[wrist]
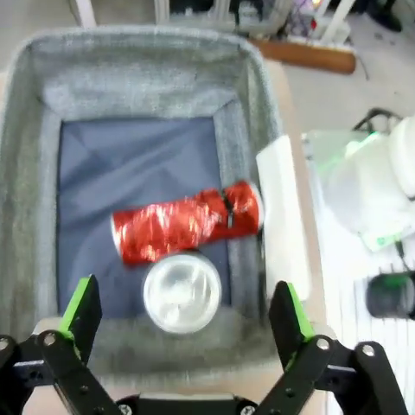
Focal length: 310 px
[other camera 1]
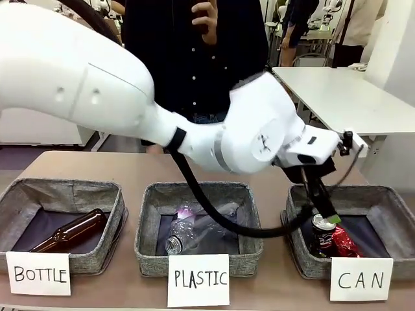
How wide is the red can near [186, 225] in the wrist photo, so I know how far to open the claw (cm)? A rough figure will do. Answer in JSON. {"result_cm": 4}
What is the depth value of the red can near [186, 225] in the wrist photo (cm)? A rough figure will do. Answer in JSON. {"result_cm": 25}
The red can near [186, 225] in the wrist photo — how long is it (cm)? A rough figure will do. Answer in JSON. {"result_cm": 13}
